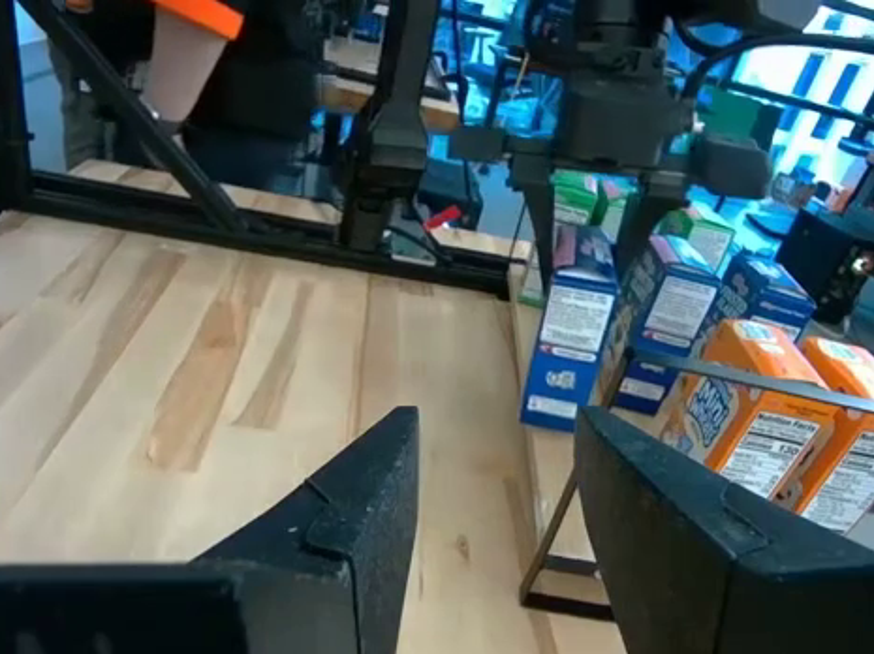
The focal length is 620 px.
Tell me the actual length of the blue box located at (583, 290). I need it in cm. -> I'd guess 13.5cm.
2cm: is the blue box located at (583, 290) wider than that? -> Yes
Quick one: depth of the blue box located at (583, 290)? I need it in cm. -> Depth: 36.4cm.
How far does the camera sit from the orange box located at (747, 431)? I need it in cm. -> Maybe 32.6cm.
